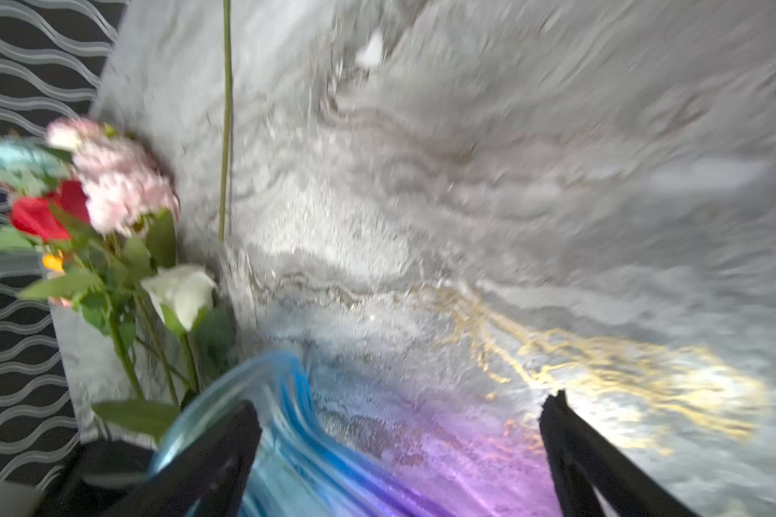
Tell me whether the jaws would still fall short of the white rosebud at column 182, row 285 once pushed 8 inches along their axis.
no
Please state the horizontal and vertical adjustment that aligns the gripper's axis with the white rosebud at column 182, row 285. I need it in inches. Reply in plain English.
It's 7.4 inches left and 2.1 inches down in the gripper's frame.
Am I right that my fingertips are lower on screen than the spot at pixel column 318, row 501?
No.
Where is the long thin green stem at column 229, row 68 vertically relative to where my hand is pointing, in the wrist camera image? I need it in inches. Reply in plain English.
Offset is 4.2 inches up.
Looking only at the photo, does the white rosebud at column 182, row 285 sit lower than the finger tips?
No.
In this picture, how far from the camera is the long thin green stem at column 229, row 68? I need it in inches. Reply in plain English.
I'd say 10.0 inches.
